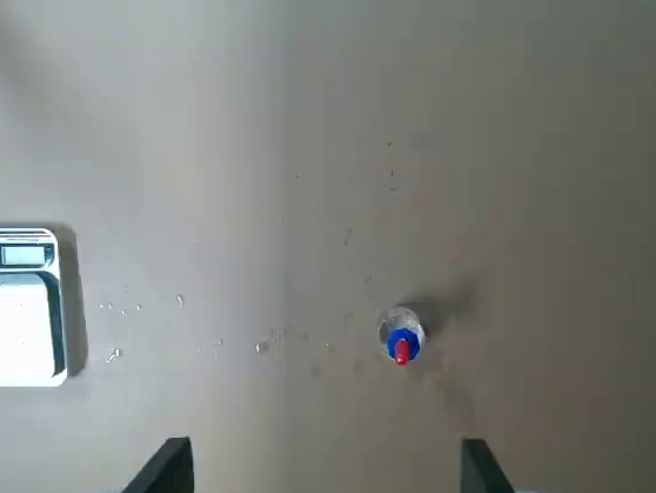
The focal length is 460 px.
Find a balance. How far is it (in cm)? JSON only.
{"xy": [20, 308], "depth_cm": 56.6}
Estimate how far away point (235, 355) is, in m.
0.60
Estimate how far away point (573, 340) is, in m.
0.59
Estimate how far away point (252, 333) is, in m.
0.60
